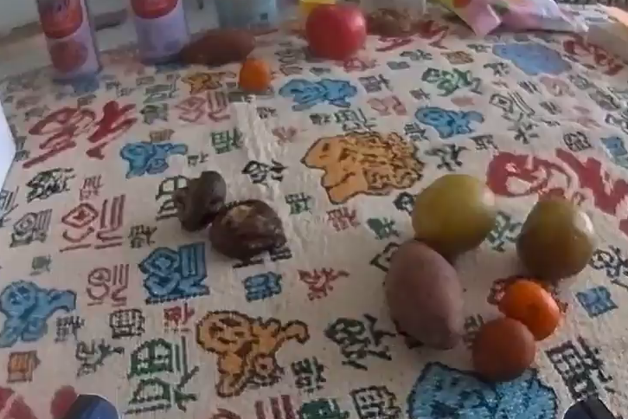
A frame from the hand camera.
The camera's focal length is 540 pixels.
[request] Counting pixel columns from the left edge, does the brown oval fruit at <422, 282> come after the middle column?
[reply] yes
[request] If a text caption were centered exactly between the brown oval fruit at <422, 282> and the small orange at <528, 302>, on which side of the caption would the small orange at <528, 302> be: left or right?
[reply] right
[request] With y measured upward from the image's bottom edge, is the y of the brown oval fruit at <422, 282> greater than the y of the red apple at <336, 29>?
[reply] no
[request] If the red apple and the small orange at <528, 302> were packed in a box in reverse order from how the photo shows them, which side would the small orange at <528, 302> be on, right or left?
[reply] left
[request] Moving the brown oval fruit at <422, 282> and the red apple only sideways so that one eclipses the other as seen from the camera, which does the eclipsing, the red apple or the brown oval fruit at <422, 282>?
[reply] the brown oval fruit
[request] Would `dist(the red apple) > dist(the small orange at <528, 302>)` evaluate to true, with dist measured from the camera?
[reply] yes
